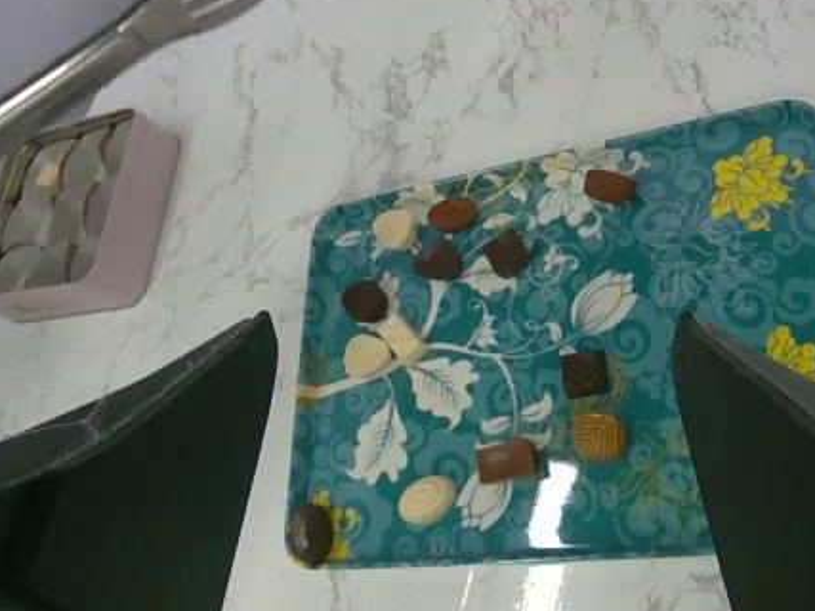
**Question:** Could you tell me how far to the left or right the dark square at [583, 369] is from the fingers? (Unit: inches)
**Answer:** right 2.6 in

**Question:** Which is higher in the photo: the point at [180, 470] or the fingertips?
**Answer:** the fingertips

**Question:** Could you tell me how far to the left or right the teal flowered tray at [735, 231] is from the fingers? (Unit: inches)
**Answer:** right 6.4 in

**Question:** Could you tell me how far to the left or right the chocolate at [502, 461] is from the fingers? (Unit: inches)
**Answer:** right 0.7 in

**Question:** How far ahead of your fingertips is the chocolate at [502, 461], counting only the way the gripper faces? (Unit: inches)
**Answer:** 4.1 in

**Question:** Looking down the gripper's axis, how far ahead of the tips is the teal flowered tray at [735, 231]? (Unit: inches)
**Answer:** 8.6 in

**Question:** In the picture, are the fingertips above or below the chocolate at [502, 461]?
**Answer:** above

